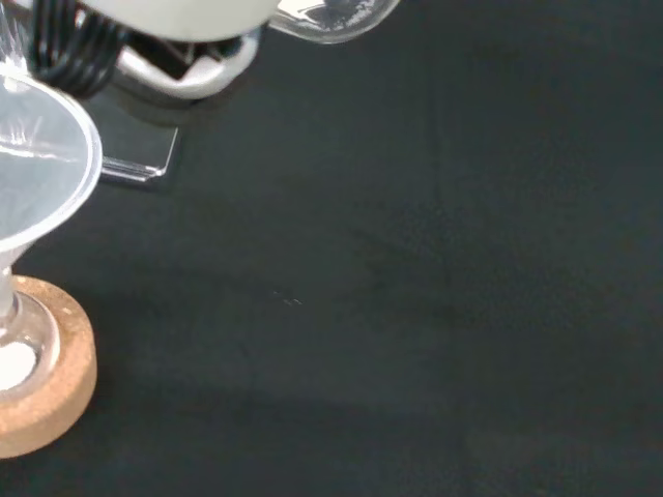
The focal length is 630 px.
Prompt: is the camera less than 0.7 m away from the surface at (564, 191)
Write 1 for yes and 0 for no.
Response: 1

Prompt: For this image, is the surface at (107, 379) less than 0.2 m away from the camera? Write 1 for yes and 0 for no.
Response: 0

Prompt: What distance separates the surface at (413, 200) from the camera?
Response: 0.442 m

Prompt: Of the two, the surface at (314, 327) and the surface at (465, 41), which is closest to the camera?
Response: the surface at (314, 327)

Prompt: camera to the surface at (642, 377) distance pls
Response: 0.396 m

